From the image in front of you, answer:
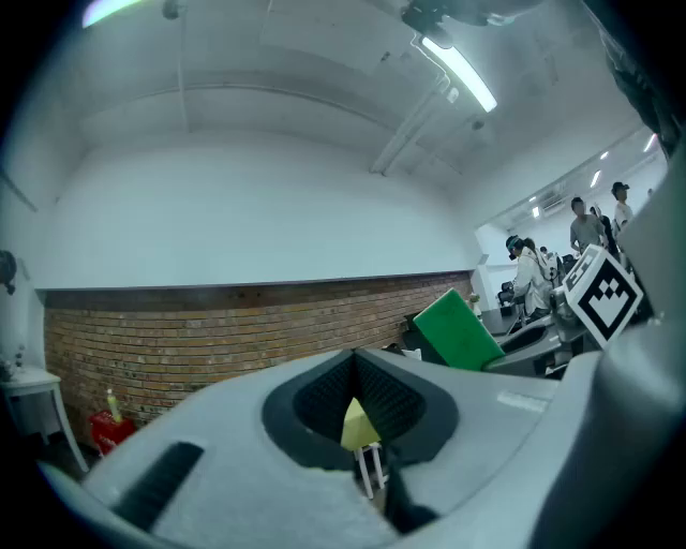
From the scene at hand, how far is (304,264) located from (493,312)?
2296 millimetres

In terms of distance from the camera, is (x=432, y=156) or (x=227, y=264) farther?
(x=432, y=156)

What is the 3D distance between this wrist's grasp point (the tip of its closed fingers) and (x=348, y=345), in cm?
121.2

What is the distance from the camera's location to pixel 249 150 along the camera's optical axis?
3.812 ft

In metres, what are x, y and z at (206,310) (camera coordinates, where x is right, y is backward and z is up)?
(-0.927, -0.867, -0.249)

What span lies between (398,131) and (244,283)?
1.99 m

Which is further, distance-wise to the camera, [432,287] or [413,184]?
[413,184]

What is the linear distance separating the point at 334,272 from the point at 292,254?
0.33m

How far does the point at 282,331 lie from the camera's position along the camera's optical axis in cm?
104.3

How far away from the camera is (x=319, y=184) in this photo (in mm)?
1374

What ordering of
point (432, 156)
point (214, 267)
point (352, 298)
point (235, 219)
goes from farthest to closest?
1. point (432, 156)
2. point (352, 298)
3. point (235, 219)
4. point (214, 267)

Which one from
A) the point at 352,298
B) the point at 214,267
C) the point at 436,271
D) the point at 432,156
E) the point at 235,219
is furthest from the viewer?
the point at 432,156

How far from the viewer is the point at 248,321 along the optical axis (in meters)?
0.97

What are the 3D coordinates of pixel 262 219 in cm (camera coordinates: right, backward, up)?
(-60.4, -106.0, 38.8)

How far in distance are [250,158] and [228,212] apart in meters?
0.63

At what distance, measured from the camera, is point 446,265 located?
73.15 inches

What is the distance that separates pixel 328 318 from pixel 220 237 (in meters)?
0.96

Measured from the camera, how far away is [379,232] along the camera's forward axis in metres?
1.51

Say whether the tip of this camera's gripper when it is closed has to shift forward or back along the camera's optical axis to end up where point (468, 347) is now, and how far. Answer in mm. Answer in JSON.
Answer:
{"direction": "forward", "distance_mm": 55}

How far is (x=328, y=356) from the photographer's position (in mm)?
98

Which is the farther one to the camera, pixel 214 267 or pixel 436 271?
pixel 436 271

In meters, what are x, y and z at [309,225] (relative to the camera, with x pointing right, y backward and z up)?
(-0.283, -1.206, 0.366)

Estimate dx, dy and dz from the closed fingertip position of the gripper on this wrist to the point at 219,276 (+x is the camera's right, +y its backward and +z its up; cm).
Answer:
(-78.6, -73.7, 3.4)

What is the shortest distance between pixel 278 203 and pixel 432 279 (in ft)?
6.09

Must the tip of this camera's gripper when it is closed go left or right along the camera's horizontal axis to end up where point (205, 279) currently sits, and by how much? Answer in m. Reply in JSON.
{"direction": "left", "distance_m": 0.863}

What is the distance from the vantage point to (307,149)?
57.23 inches

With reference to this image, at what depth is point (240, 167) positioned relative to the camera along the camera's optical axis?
108.7 cm
